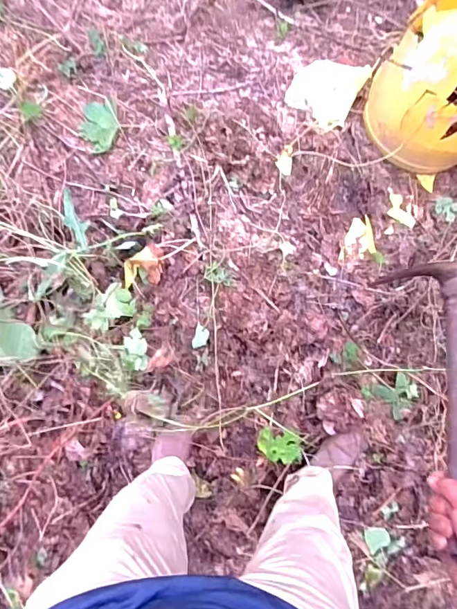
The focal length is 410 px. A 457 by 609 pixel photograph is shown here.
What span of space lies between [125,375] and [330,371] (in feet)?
1.803

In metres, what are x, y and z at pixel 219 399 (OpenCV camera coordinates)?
(-0.023, 0.249, 1.084)

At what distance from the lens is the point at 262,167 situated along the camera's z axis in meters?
1.205

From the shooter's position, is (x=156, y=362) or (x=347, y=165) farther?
(x=347, y=165)

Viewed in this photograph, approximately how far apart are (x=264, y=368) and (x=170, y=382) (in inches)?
10.19

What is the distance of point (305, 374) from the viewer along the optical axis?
3.693 ft

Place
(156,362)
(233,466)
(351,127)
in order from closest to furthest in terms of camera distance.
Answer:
(156,362)
(233,466)
(351,127)

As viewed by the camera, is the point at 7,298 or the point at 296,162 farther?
the point at 296,162

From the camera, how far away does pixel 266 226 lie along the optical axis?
47.89 inches

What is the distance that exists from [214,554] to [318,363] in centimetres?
56.0

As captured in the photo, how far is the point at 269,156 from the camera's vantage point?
1.219m

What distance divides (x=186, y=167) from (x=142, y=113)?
21.8cm

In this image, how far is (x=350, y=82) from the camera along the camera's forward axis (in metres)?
1.230

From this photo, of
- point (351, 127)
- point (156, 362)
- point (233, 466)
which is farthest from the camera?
point (351, 127)

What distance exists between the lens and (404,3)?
1304mm

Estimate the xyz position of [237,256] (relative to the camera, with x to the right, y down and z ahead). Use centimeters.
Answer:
(2.5, -13.8, 118.9)

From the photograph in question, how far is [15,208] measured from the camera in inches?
39.90

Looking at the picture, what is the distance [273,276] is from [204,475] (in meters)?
0.577

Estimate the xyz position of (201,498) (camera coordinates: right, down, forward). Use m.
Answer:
(-0.073, 0.518, 1.105)

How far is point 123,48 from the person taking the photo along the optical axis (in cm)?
122.0

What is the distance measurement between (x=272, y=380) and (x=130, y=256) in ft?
1.701

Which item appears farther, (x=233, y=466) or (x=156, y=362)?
(x=233, y=466)

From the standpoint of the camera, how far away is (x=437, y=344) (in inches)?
46.43
